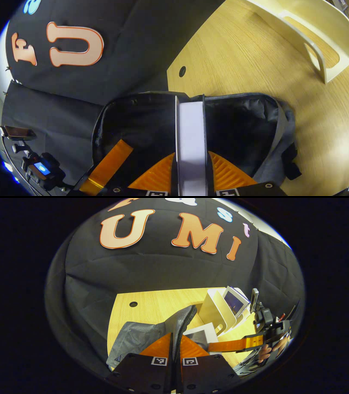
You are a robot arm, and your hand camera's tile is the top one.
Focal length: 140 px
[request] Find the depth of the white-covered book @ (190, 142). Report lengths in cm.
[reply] 13.7 centimeters.
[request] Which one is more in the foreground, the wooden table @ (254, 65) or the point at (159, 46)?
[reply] The wooden table @ (254, 65).
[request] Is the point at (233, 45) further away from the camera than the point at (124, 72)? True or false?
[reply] False.
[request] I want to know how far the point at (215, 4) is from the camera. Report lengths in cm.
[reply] 43.5 centimeters.
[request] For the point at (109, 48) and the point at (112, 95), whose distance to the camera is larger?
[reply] The point at (112, 95).
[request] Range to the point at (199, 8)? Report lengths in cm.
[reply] 45.3 centimeters.
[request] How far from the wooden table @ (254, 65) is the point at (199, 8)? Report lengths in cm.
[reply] 38.1 centimeters.
